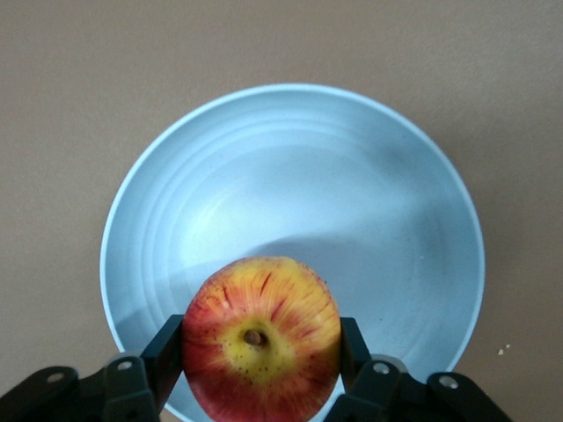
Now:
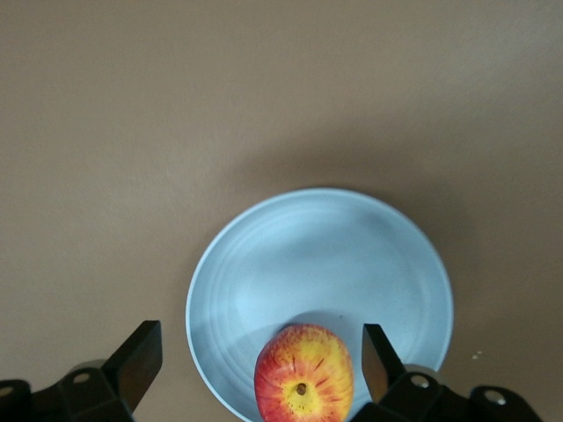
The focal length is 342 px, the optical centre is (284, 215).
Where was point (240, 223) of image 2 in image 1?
[188, 131]
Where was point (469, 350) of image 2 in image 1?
[494, 342]
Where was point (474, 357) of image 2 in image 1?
[501, 352]
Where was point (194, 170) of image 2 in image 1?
[132, 57]
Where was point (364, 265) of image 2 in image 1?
[364, 212]
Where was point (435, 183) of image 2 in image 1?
[472, 104]
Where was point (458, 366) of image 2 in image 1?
[478, 362]
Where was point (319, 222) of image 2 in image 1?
[305, 145]
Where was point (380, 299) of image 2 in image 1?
[382, 262]
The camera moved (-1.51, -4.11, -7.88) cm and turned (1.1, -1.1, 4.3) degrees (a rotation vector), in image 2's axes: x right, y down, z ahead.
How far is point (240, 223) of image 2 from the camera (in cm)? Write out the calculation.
Match in image 1: (188, 131)
Lens distortion: small
With the camera's turn undone = (188, 131) rotated by (-1.1, 1.1, -4.3) degrees = (190, 145)
Shift in y = 145 − 223 = -78 px
Pixels from centre = 145 − 215 = -70 px
Depth = (focal length × move down − pixels from centre × move ahead) / shift = (342 × (-4.11) − (-70) × (-7.88)) / (-78) = (-1405.62 − 551.6) / (-78) = -1957.22 / (-78) = 25.1 cm
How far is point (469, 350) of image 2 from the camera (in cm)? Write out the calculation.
Match in image 1: (494, 342)
Lens distortion: small
With the camera's turn undone = (494, 342) rotated by (-1.1, 1.1, -4.3) degrees = (514, 334)
Shift in x = 514 − 469 = 45 px
Pixels from centre = 514 − 284 = 230 px
Depth = (focal length × move right − pixels from centre × move ahead) / shift = (342 × (-1.51) − 230 × (-7.88)) / 45 = (-516.42 − (-1812.4)) / 45 = 1295.98 / 45 = 28.8 cm
